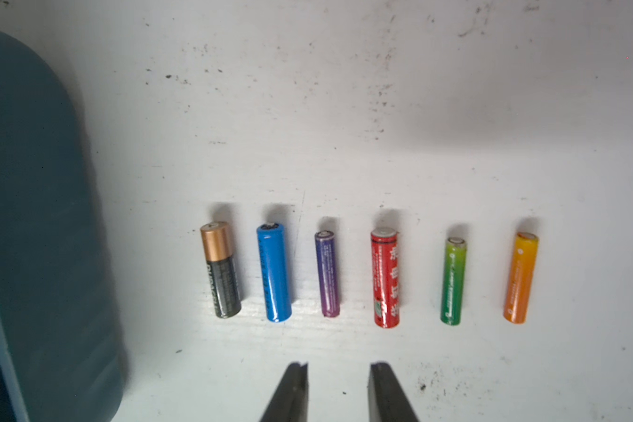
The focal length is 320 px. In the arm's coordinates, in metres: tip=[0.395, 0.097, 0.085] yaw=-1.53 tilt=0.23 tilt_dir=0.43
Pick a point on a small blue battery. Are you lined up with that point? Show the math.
Small blue battery: pixel (271, 242)
Where the gripper would land: (344, 263)
Offset right in the image ~ -0.036 m
Offset up in the image ~ 0.014 m
Image right, in the arm's axes = (cos(yaw), sin(yaw)) = (cos(-1.53), sin(-1.53)) = (0.041, -0.999)
Image up, in the arm's axes = (-sin(yaw), cos(yaw)) = (0.999, 0.041)
Move = offset right * image right + offset up * image up = -0.036 * (0.041, -0.999) + 0.014 * (0.999, 0.041) = (0.013, 0.037) m
New position = tip + move = (0.395, 0.097) + (0.013, 0.037) = (0.408, 0.134) m
Length of the move = sqrt(0.013**2 + 0.037**2) = 0.039 m
Lined up (within 0.02 m)? 0.039 >= 0.02, so no
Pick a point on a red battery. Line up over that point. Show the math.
Red battery: pixel (384, 252)
Where the gripper would land: (344, 263)
Offset right in the image ~ 0.020 m
Offset up in the image ~ 0.012 m
Image right, in the arm's axes = (cos(yaw), sin(yaw)) = (cos(-1.53), sin(-1.53)) = (0.041, -0.999)
Image up, in the arm's axes = (-sin(yaw), cos(yaw)) = (0.999, 0.041)
Move = offset right * image right + offset up * image up = 0.020 * (0.041, -0.999) + 0.012 * (0.999, 0.041) = (0.013, -0.019) m
New position = tip + move = (0.395, 0.097) + (0.013, -0.019) = (0.408, 0.078) m
Length of the move = sqrt(0.013**2 + (-0.019)**2) = 0.023 m
Already lined up (within 0.02 m)? 0.023 >= 0.02, so no
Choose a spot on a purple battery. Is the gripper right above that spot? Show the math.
Purple battery: pixel (325, 238)
Where the gripper would land: (344, 263)
Offset right in the image ~ -0.009 m
Offset up in the image ~ 0.016 m
Image right, in the arm's axes = (cos(yaw), sin(yaw)) = (cos(-1.53), sin(-1.53)) = (0.041, -0.999)
Image up, in the arm's axes = (-sin(yaw), cos(yaw)) = (0.999, 0.041)
Move = offset right * image right + offset up * image up = -0.009 * (0.041, -0.999) + 0.016 * (0.999, 0.041) = (0.016, 0.010) m
New position = tip + move = (0.395, 0.097) + (0.016, 0.010) = (0.411, 0.107) m
Length of the move = sqrt(0.016**2 + 0.010**2) = 0.019 m
Lined up (within 0.02 m)? 0.019 < 0.02, so yes
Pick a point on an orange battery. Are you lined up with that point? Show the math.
Orange battery: pixel (525, 240)
Where the gripper would land: (344, 263)
Offset right in the image ~ 0.087 m
Offset up in the image ~ 0.018 m
Image right, in the arm's axes = (cos(yaw), sin(yaw)) = (cos(-1.53), sin(-1.53)) = (0.041, -0.999)
Image up, in the arm's axes = (-sin(yaw), cos(yaw)) = (0.999, 0.041)
Move = offset right * image right + offset up * image up = 0.087 * (0.041, -0.999) + 0.018 * (0.999, 0.041) = (0.022, -0.086) m
New position = tip + move = (0.395, 0.097) + (0.022, -0.086) = (0.417, 0.011) m
Length of the move = sqrt(0.022**2 + (-0.086)**2) = 0.089 m
Lined up (within 0.02 m)? 0.089 >= 0.02, so no
